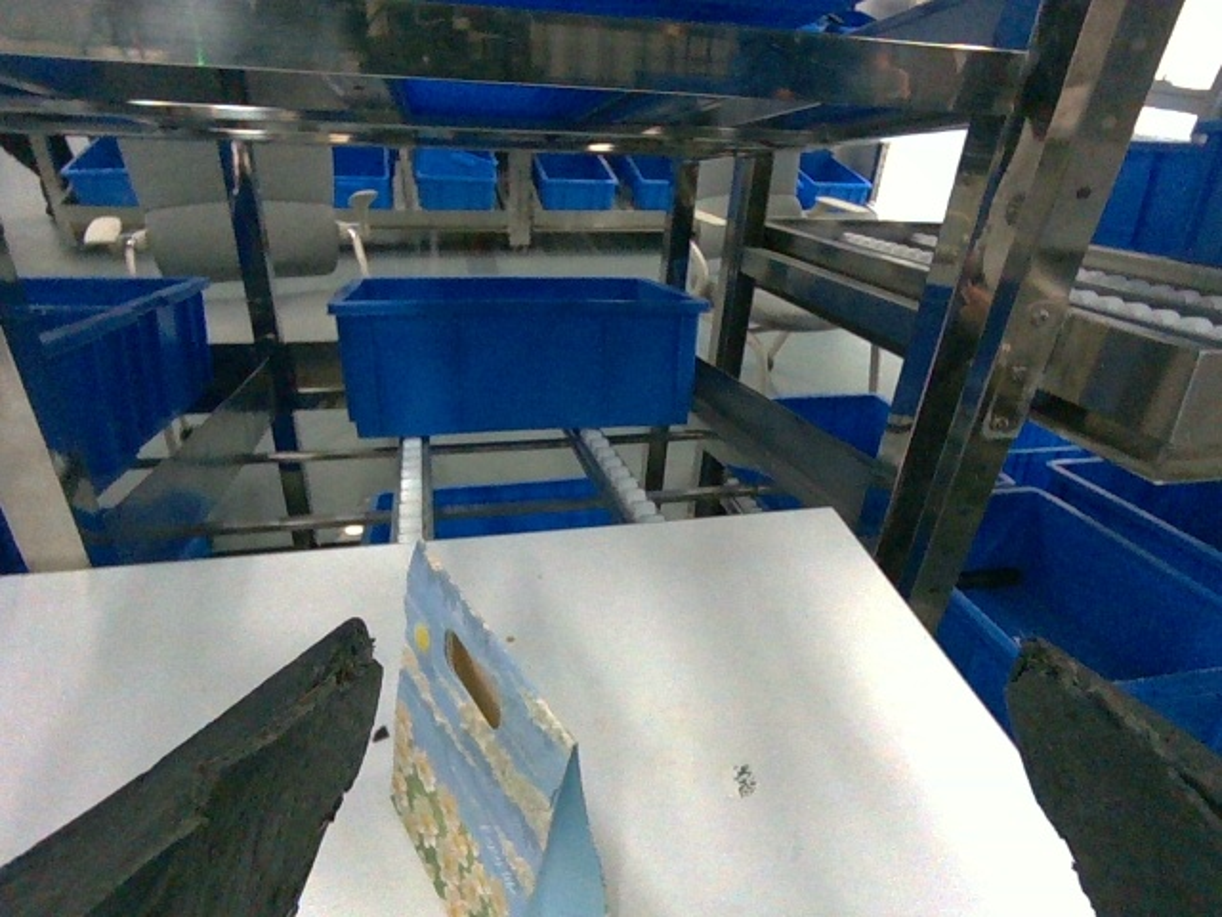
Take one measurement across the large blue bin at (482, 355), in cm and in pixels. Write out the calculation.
Physical size ≈ 44.1 cm
Endpoints: (341, 359), (695, 351)
Size in pixels = √((695 - 341)² + (359 - 351)²) = 354 px
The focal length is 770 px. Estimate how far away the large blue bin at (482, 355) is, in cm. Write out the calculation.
Depth = focal length · physical size / size in pixels = 770 · 44.1 / 354 = 95.9 cm
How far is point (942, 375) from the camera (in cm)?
62.7
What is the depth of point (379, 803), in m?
0.381
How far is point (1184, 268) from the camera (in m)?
1.013
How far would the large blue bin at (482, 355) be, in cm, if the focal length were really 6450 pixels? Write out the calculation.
Depth = focal length · physical size / size in pixels = 6450 · 44.1 / 354 = 803.5 cm
